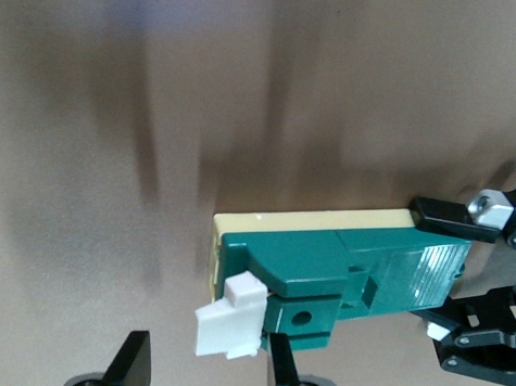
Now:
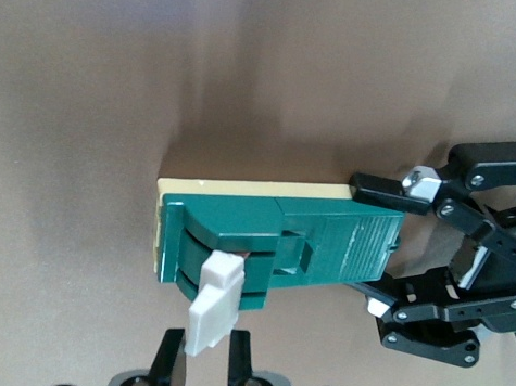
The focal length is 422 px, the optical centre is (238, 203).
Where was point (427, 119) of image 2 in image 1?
[495, 138]
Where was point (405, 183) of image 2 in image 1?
[472, 209]
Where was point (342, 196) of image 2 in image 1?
[404, 224]
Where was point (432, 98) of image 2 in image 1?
[502, 116]
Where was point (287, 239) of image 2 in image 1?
[351, 274]
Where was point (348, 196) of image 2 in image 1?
[410, 224]
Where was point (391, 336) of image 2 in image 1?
[451, 360]
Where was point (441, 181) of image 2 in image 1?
[513, 208]
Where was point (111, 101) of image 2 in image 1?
[167, 141]
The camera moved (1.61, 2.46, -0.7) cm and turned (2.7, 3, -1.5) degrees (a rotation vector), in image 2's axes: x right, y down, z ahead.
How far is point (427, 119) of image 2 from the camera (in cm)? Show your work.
Same point in image 1: (495, 138)
Lens distortion: small
Without the rotation = (495, 138) rotated by (-2.7, -3, 1.5) degrees = (466, 166)
Disparity in y = 166 - 119 = 47 px
Pixels from centre = 166 - 203 = -37 px
Depth = (focal length · move down - pixels from centre · move ahead) / disparity = (422 · 2.46 - (-37) · (-0.7)) / 47 = (1038.12 - 25.9) / 47 = 1012.22 / 47 = 21.5 cm
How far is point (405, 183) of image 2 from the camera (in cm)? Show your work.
Same point in image 1: (472, 209)
Lens distortion: small
Without the rotation = (472, 209) rotated by (-2.7, -3, 1.5) degrees = (444, 234)
Disparity in y = 234 - 183 = 51 px
Pixels from centre = 234 - 203 = 31 px
Depth = (focal length · move down - pixels from centre · move ahead) / disparity = (422 · 2.46 - 31 · (-0.7)) / 51 = (1038.12 - (-21.7)) / 51 = 1059.82 / 51 = 20.8 cm
